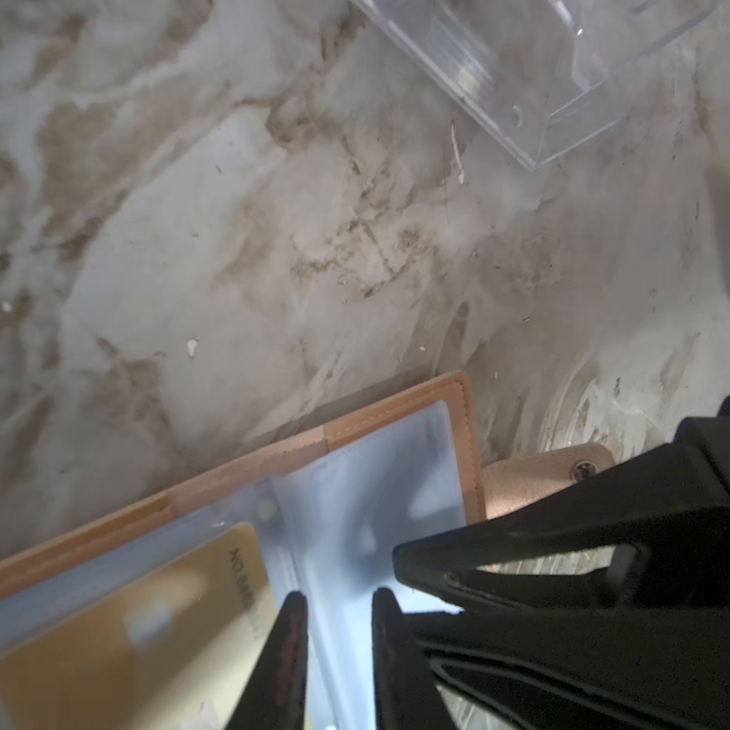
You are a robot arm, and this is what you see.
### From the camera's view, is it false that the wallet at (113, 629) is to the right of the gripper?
Yes.

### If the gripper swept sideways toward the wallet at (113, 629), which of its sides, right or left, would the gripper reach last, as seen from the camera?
Left.

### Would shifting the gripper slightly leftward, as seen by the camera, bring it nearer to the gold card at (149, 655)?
Yes.

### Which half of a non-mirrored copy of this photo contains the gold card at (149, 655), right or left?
Left.

